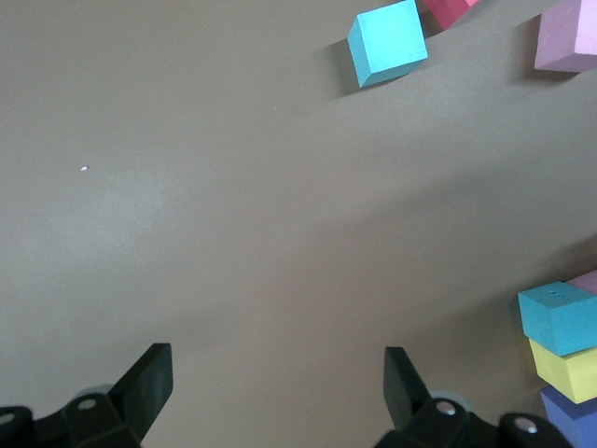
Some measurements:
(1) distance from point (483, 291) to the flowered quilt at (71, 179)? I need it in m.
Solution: I can't answer that: there isn't a flowered quilt in the photo.
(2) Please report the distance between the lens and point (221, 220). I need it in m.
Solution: 0.440 m
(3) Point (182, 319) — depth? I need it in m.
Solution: 0.455 m
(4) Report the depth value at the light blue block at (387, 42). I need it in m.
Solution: 0.364 m
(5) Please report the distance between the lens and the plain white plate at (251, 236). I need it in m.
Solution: I can't tell, because I don't see any plain white plate.
